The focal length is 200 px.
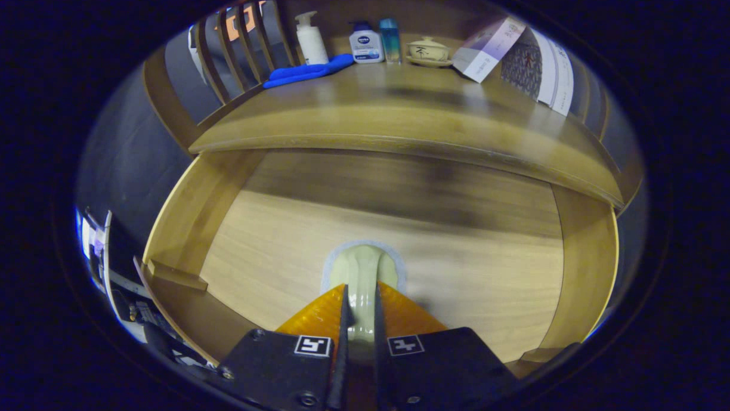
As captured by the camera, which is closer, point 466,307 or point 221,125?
point 466,307

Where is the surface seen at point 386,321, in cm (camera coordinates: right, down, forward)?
(1.2, 7.1, 8.7)

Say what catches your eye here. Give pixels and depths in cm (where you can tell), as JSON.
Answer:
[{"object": "lidded ceramic bowl", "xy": [427, 51]}, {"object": "tilted carton", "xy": [489, 48]}, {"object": "small teal bottle", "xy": [390, 40]}, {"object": "blue cloth", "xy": [308, 72], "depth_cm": 23.6}, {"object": "slatted wooden rail", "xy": [229, 55]}, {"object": "white-and-blue lotion bottle", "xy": [365, 47]}]

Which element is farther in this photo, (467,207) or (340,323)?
(467,207)

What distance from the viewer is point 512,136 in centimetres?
11.3

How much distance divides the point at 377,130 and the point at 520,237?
210 millimetres

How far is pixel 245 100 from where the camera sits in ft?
0.778

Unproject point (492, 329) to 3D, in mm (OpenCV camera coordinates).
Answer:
(133, 143, 126)

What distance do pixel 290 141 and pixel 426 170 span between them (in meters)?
0.179

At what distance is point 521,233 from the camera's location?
0.179m

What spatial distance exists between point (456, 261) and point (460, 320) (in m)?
0.071

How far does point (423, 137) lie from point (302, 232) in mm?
173

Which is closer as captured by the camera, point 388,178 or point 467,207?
point 467,207

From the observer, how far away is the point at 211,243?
0.223m

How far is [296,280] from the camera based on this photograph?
0.186m

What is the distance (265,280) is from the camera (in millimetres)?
189

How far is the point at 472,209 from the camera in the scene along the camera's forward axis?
0.208 m

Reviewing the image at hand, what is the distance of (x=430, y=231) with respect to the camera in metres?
0.200
